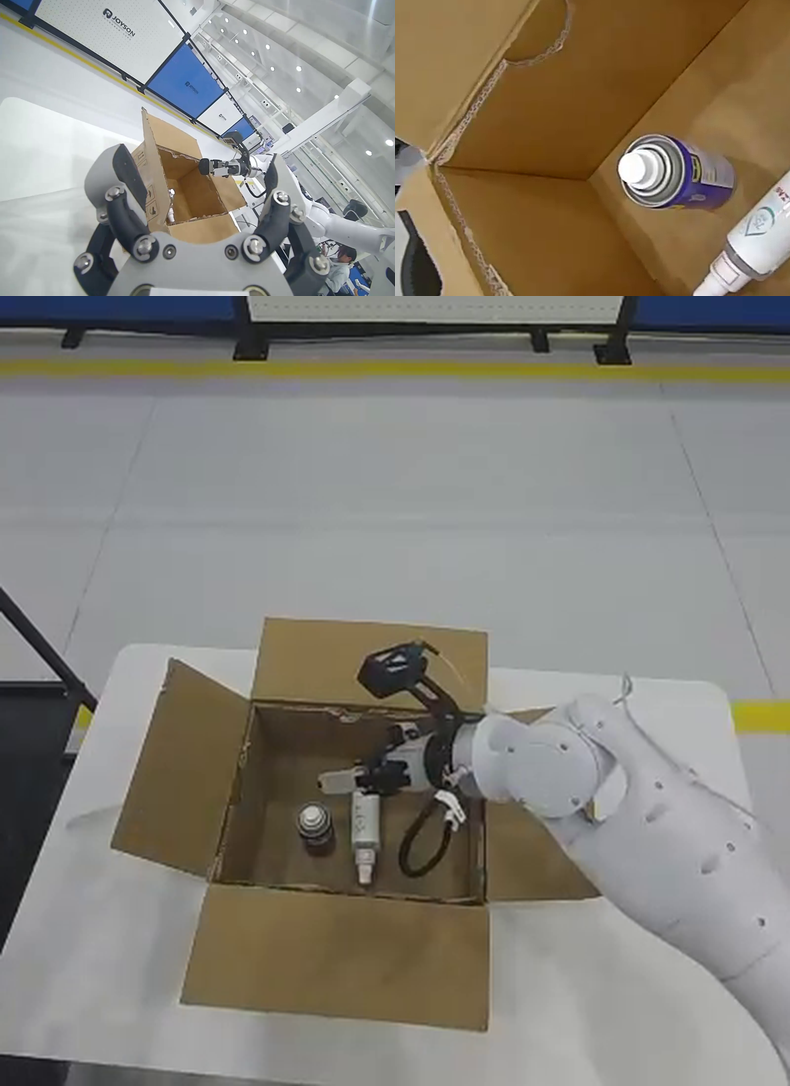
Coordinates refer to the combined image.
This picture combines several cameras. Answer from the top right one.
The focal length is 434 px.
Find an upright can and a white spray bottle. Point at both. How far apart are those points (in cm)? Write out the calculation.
Upright can: at (675, 175), depth ≈ 25.9 cm
White spray bottle: at (776, 218), depth ≈ 27.0 cm
Difference across the image ≈ 6.9 cm
Depth difference = 27.0 - 25.9 = 1.1 cm
Total distance = sqrt(difference across the image^2 + depth difference^2) = sqrt(6.9^2 + 1.1^2) = 7.0 cm
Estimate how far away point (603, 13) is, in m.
0.266
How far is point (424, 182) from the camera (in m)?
0.269
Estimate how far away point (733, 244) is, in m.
0.285
